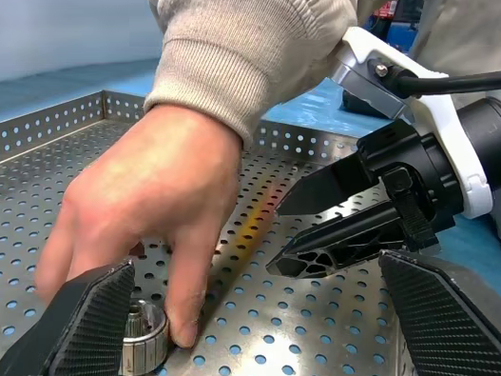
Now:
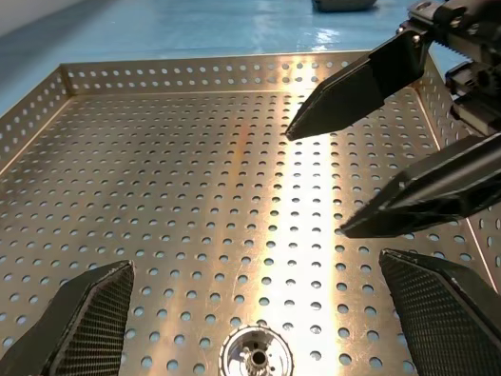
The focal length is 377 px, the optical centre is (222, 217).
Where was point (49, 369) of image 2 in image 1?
on the gripper
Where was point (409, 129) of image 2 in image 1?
hidden
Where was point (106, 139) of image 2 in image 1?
hidden
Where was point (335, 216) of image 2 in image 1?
hidden
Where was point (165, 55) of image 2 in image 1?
hidden
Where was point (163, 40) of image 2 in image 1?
hidden
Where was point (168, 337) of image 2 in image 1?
hidden
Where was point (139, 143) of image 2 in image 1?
hidden
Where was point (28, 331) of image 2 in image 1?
on the gripper
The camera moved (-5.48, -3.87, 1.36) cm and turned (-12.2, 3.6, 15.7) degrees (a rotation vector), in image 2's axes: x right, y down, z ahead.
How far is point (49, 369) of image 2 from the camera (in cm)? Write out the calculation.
In image 1: it moves with the camera, so can't triangulate
Depth by eye ≈ 6.1 cm
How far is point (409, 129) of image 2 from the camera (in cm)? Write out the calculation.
In image 1: hidden, so can't triangulate
Depth by eye ≈ 32.6 cm
